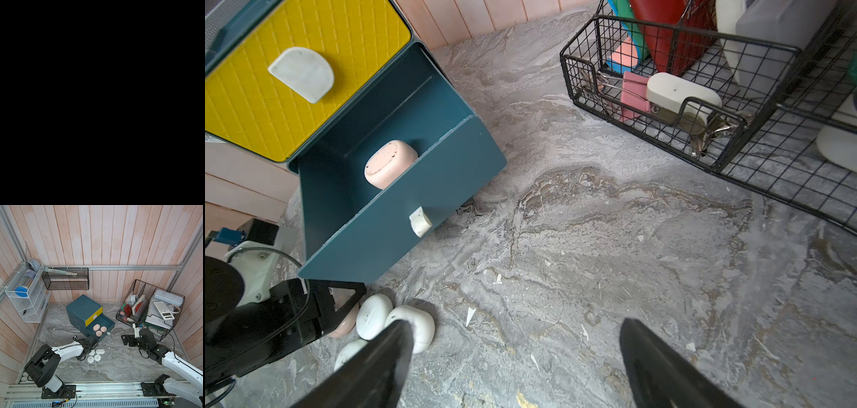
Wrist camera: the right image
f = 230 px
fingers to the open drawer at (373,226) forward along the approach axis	10 cm
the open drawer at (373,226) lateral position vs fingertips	left: 12 cm
